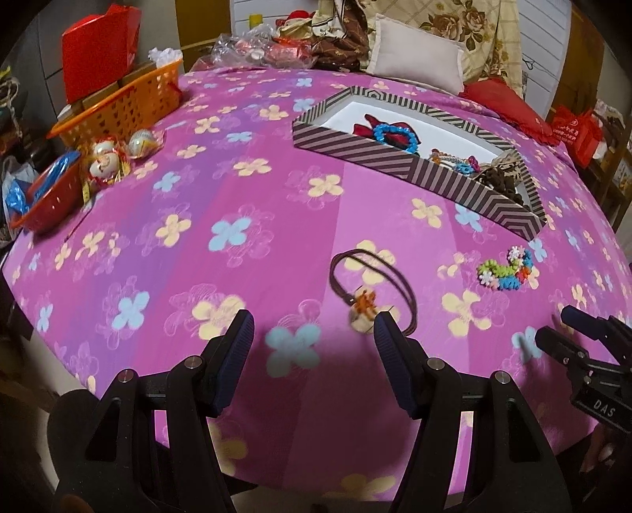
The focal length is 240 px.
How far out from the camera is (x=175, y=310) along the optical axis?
15.9 cm

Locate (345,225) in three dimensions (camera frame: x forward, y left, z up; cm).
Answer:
(20.9, -2.9, 2.9)

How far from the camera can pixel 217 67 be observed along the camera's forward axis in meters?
0.61

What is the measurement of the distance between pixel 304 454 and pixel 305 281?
119 mm

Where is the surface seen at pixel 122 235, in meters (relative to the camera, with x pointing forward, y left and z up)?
(0.201, 0.203, 0.025)

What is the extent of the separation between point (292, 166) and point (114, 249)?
0.22m

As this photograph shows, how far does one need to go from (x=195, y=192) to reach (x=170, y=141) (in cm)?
16.9

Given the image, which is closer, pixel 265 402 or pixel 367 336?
pixel 265 402

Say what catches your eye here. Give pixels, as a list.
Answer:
- brown hair tie [371,288]
- red bag [572,130]
- orange basket [122,107]
- red bowl [47,197]

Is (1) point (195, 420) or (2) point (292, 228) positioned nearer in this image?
(1) point (195, 420)

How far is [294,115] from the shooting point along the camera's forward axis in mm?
351

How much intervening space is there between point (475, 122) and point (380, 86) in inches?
10.21

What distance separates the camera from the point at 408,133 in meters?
0.27

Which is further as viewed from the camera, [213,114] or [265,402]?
[213,114]

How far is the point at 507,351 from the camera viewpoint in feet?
0.46

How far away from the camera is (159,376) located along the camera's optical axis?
0.07 m

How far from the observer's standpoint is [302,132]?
26.1cm

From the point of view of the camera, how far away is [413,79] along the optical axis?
678mm
